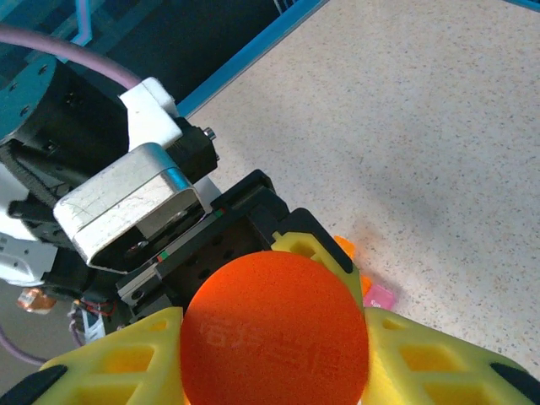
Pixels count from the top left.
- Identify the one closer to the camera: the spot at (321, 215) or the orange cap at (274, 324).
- The orange cap at (274, 324)
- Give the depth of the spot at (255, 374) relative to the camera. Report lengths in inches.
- Approx. 2.9 in
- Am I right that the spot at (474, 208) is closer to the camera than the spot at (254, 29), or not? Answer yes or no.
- Yes
